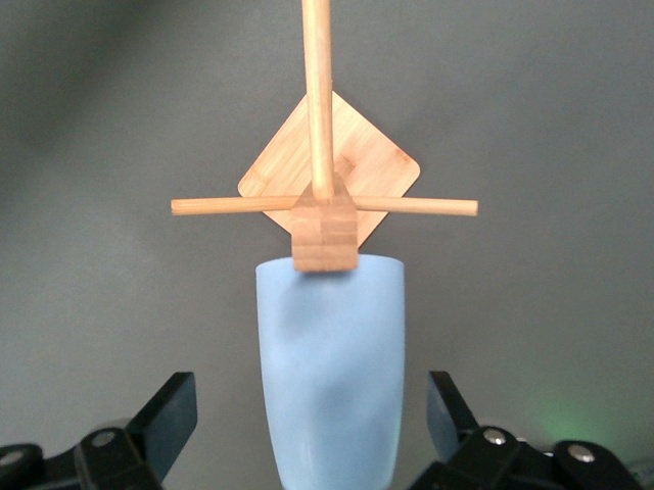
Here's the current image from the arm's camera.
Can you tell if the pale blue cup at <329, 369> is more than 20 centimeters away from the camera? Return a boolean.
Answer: False
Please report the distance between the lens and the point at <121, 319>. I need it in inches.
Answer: I'd estimate 20.3 inches.
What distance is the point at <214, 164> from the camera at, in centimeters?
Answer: Approximately 47.4 centimeters.
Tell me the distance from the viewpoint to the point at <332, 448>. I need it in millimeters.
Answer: Estimated at 171 millimeters.
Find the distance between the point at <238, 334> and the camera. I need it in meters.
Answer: Its depth is about 0.521 meters.
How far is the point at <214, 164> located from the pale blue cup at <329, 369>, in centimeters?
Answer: That's roughly 36.7 centimeters.
